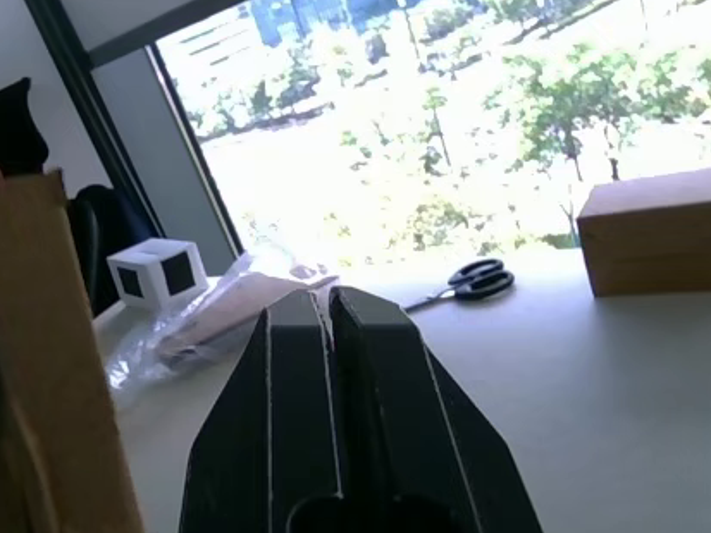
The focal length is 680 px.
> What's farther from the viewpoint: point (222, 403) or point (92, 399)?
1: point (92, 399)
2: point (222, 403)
1
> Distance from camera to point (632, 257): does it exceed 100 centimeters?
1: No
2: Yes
1
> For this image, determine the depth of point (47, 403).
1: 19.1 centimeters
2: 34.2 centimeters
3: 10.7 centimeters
3
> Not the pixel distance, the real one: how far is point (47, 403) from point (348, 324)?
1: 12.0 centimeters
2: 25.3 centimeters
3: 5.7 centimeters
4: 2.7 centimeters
3
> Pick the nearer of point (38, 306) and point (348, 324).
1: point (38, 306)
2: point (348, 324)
2
